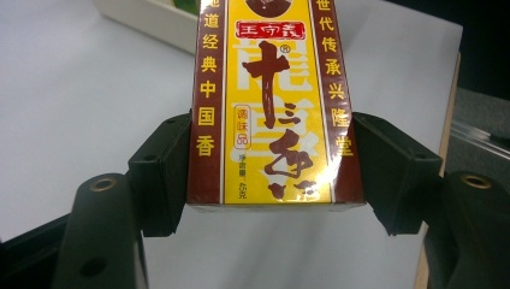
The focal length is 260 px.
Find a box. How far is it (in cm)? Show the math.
Location: (273, 151)
Edge pixels: (193, 105), (349, 105)
Apparent span = 349 - 193 = 156 px
Actual span ≈ 5.4 cm
Distance = focal length * actual span / apparent span = 260 * 5.4 / 156 = 9.0 cm
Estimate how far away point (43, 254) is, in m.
0.063
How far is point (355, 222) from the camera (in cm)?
17.4
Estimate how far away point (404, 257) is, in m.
0.163
